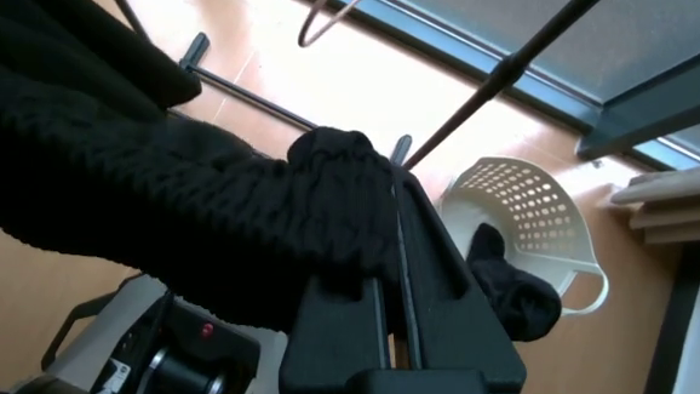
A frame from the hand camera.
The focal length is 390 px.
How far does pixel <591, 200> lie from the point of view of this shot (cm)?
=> approx. 134.7 centimeters
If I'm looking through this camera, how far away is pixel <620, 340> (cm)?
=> approx. 131.1 centimeters
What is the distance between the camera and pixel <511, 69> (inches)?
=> approx. 18.7 inches
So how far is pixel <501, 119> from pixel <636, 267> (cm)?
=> approx. 68.4 centimeters
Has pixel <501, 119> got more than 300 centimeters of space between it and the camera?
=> no
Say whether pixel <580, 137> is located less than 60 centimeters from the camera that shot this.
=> no
